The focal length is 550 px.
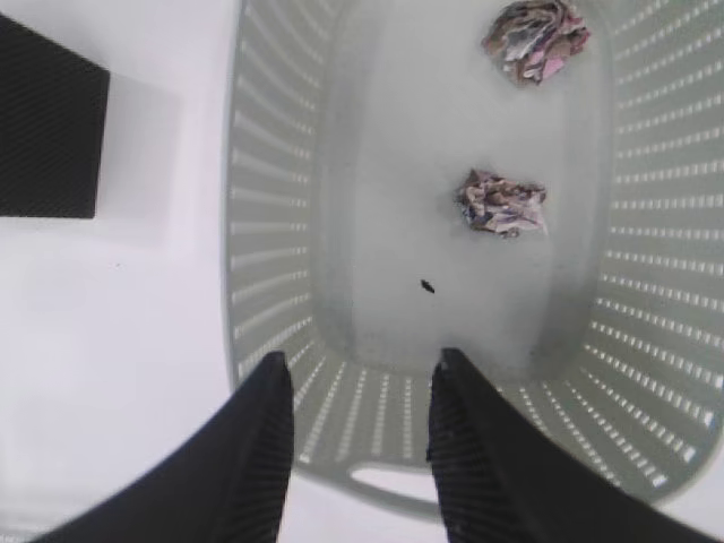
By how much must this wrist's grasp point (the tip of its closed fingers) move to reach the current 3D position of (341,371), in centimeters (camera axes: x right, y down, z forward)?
(-0.9, 2.7, 11.8)

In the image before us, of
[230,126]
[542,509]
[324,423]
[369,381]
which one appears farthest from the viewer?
[369,381]

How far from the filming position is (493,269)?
9.80 inches

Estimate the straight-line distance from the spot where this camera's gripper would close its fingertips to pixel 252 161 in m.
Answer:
0.091

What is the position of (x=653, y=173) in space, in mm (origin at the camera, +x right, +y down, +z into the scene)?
(112, -29, 217)

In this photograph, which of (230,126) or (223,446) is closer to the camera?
(223,446)

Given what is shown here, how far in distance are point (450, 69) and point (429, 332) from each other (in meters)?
0.118

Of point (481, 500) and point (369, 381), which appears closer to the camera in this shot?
point (481, 500)

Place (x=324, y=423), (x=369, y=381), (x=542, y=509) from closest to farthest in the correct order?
(x=542, y=509), (x=324, y=423), (x=369, y=381)

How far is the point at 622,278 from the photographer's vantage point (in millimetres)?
225

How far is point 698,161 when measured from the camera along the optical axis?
193mm

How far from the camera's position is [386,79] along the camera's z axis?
24.9cm

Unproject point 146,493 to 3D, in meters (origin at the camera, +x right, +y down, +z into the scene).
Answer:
(-0.027, 0.030, 0.069)

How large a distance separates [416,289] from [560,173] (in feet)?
0.267

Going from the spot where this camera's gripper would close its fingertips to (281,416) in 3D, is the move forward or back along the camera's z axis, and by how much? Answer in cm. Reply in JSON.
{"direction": "back", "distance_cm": 2.1}

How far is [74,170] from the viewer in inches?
9.40

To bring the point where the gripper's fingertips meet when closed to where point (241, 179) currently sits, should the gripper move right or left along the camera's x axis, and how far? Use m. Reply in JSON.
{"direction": "left", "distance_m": 0.038}

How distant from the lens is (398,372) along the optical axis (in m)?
0.253

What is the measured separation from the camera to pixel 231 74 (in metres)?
0.167

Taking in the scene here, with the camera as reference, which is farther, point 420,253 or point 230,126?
point 420,253

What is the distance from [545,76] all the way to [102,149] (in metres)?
0.199

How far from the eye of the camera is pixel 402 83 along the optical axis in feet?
0.817

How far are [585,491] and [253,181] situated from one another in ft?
0.473

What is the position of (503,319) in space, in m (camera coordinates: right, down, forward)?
(0.063, 0.031, 0.250)

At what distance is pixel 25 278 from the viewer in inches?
10.34

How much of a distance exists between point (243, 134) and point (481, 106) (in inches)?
4.65

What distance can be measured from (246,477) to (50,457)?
24.4 centimetres
